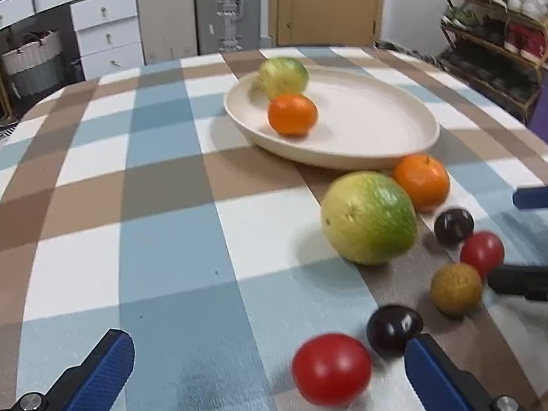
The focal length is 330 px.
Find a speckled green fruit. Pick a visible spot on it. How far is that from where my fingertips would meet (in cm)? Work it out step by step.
Where the fingertips would meet: at (267, 323), depth: about 13.1 cm
Speckled green fruit: at (369, 221), depth: about 14.8 cm
Ahead = object depth - fingertip depth = 14.8 - 13.1 = 1.7 cm
Right of the fingertips: about 4.8 cm
Down from the fingertips: about -4.3 cm
Straight-line distance = sqrt(ahead^2 + right^2 + down^2) = sqrt(1.7^2 + 4.8^2 + (-4.3)^2) = 6.7 cm
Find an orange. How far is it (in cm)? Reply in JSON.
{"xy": [293, 113], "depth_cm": 24.6}
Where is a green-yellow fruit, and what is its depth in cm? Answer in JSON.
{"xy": [281, 75], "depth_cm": 29.0}
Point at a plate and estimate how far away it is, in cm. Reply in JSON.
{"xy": [372, 123], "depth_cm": 29.2}
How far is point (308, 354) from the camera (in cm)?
11.8
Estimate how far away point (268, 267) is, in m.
0.18
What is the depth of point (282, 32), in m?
2.01
